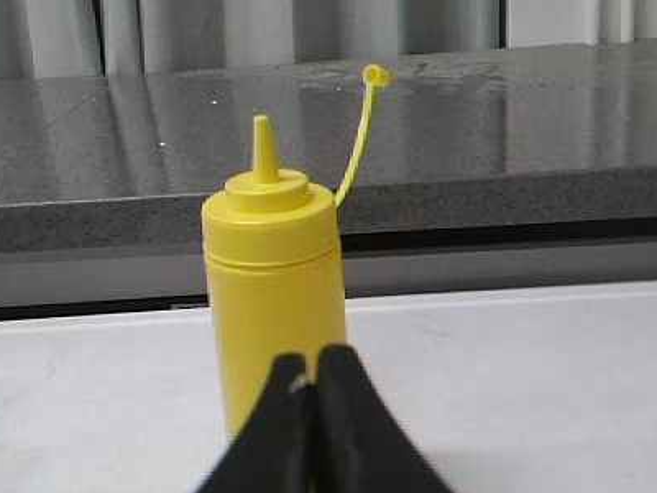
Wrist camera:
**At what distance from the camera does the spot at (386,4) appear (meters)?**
1.181 meters

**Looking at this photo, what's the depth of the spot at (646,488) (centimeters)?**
42.2 centimeters

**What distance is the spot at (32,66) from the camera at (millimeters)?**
1220 millimeters

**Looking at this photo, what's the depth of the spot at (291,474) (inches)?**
3.3 inches

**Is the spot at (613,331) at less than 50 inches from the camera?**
Yes

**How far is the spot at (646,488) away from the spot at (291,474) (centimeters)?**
38.8 centimeters

